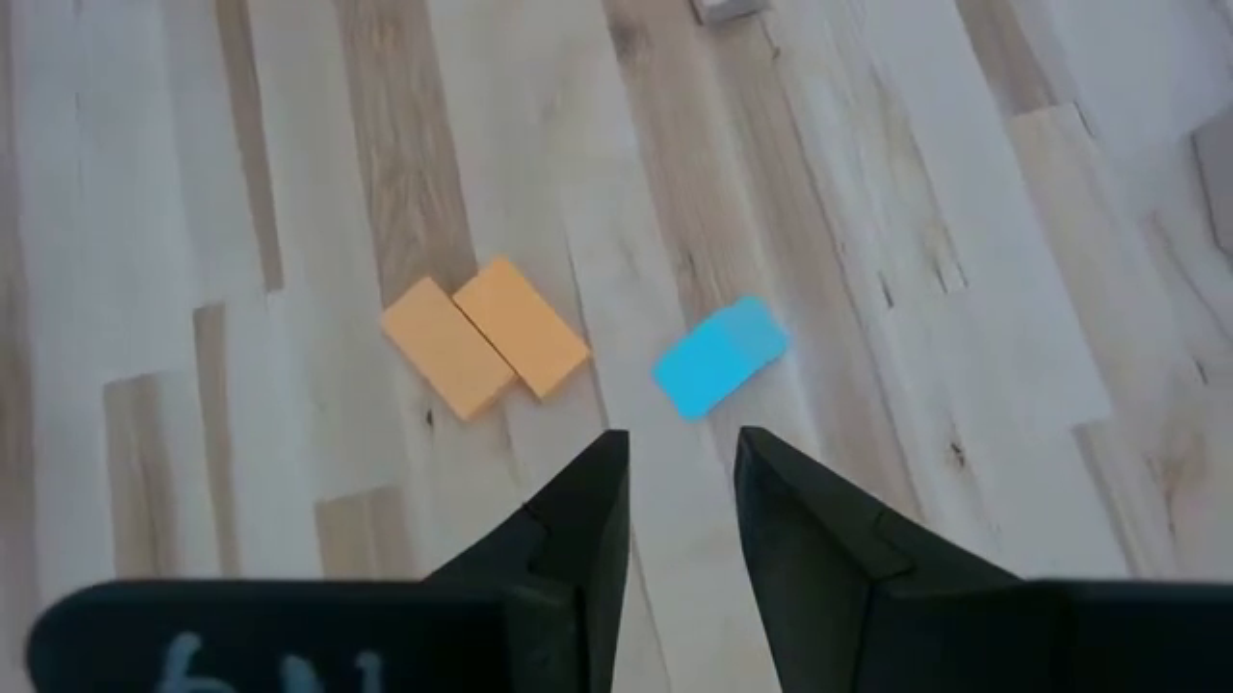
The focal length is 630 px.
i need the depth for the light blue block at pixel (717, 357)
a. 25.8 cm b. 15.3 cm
a
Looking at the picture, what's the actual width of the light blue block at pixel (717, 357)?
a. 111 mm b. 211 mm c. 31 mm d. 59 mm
c
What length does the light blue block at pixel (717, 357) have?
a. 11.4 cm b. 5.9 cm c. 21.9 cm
b
